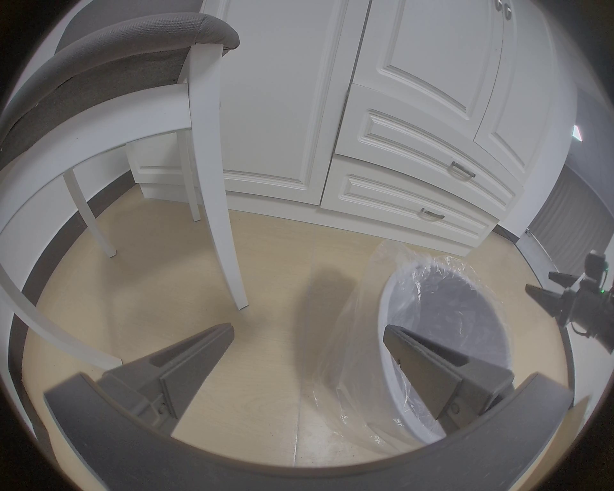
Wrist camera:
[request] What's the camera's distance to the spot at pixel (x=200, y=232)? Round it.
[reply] The depth of the spot at pixel (x=200, y=232) is 48 cm.
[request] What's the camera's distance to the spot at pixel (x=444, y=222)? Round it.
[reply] The depth of the spot at pixel (x=444, y=222) is 52 cm.
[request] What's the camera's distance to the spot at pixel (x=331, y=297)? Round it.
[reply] The depth of the spot at pixel (x=331, y=297) is 41 cm.
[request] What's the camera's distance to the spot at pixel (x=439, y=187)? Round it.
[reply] The depth of the spot at pixel (x=439, y=187) is 41 cm.
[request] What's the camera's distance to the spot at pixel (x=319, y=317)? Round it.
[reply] The depth of the spot at pixel (x=319, y=317) is 37 cm.
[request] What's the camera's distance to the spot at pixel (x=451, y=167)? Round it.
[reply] The depth of the spot at pixel (x=451, y=167) is 36 cm.
